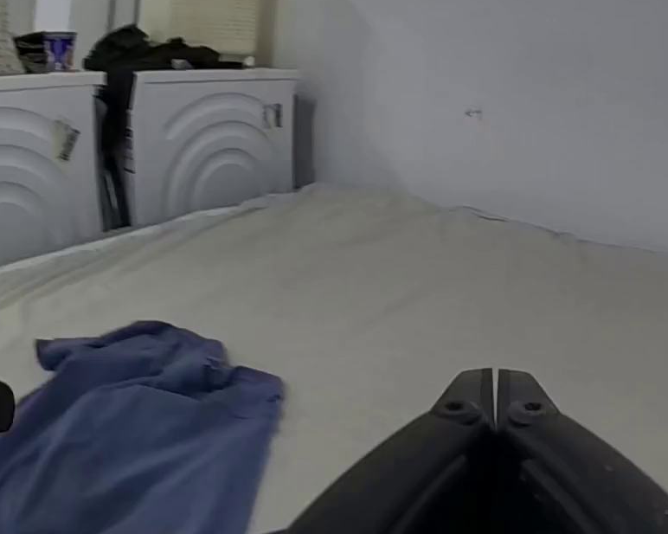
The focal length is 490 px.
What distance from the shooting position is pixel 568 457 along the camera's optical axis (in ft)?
0.240

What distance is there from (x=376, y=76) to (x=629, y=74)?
772 mm

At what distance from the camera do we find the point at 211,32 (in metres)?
1.508

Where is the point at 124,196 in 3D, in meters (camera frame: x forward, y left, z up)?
(1.287, 0.577, 0.159)

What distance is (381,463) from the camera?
0.269 ft

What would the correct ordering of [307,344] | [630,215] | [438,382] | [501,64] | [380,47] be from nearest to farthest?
1. [438,382]
2. [307,344]
3. [630,215]
4. [501,64]
5. [380,47]

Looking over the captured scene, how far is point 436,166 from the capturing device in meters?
1.358

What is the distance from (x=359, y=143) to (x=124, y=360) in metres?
1.152

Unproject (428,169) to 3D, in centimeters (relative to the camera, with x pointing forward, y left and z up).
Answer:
(138.0, -26.9, 28.0)

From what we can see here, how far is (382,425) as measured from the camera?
509 mm

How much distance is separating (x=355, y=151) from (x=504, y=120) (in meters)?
0.551

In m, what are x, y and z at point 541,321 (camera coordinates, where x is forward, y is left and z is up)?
(0.675, -0.295, -0.087)

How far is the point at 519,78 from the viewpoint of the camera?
3.612 ft

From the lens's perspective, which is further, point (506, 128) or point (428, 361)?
point (506, 128)

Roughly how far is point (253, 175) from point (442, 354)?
1.042 metres

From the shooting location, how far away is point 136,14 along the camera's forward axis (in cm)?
187.8

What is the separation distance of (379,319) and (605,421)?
1.140 ft

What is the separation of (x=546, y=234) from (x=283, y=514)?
858mm

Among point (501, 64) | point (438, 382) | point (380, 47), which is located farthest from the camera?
point (380, 47)

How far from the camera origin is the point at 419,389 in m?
0.560

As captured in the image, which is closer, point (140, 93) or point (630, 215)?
point (630, 215)

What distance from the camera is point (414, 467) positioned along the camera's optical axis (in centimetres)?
8.0

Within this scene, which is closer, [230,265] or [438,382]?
[438,382]
